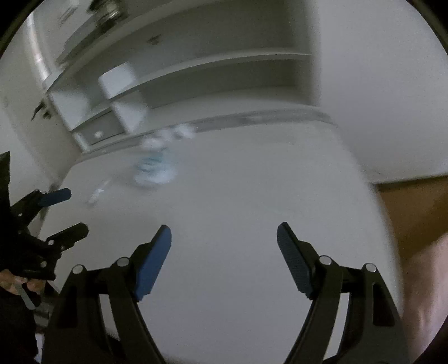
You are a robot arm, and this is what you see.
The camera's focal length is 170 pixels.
The distance between the lens and the point at (238,261) is 163 mm.
The distance between the lens and the knob located at (98,134) is 426 mm.
The distance between the lens and the point at (115,140) is 411 mm.
The distance between the lens and the point at (253,182) is 223 mm.
The distance between the lens and the point at (325,246) is 149 mm.
The distance between the lens and the point at (99,198) is 272 mm.
